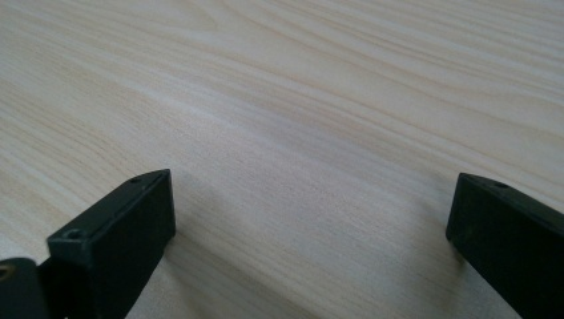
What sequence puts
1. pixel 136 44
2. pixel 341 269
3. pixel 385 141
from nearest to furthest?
pixel 341 269 < pixel 385 141 < pixel 136 44

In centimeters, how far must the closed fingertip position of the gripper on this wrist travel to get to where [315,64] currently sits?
5.4

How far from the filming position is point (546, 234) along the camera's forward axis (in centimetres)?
5.7

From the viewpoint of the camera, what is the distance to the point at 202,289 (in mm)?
89

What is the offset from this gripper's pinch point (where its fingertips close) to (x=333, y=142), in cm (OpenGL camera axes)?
(1.1, 1.3, -0.1)

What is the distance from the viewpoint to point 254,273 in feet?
0.30

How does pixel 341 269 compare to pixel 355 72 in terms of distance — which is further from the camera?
pixel 355 72

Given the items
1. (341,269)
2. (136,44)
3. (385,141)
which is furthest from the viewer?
(136,44)

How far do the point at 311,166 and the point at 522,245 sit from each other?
2.50 inches

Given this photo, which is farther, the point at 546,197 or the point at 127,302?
the point at 546,197

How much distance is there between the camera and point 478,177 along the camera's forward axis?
77mm

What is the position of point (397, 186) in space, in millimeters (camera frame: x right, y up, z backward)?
(42, -10, -105)

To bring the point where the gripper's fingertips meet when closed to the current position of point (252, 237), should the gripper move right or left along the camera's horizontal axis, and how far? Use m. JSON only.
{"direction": "left", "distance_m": 0.019}

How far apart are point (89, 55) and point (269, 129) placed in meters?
0.09

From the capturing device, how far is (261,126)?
116 millimetres

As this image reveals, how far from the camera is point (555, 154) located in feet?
0.36

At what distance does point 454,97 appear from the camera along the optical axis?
0.406ft

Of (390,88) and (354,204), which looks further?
(390,88)

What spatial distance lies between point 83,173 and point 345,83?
0.11 m

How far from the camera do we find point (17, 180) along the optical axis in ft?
0.35

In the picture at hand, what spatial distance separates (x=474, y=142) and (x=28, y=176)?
170 mm

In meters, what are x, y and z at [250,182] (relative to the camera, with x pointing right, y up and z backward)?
(-0.011, -0.009, -0.105)

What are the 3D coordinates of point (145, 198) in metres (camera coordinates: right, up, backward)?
(-0.032, -0.009, -0.067)

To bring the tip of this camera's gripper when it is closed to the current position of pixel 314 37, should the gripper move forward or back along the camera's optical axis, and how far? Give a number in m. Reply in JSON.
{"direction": "forward", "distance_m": 0.028}

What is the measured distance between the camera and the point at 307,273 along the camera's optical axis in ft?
0.30

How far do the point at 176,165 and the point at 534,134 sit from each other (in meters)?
0.14

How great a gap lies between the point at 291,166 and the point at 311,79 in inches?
1.74
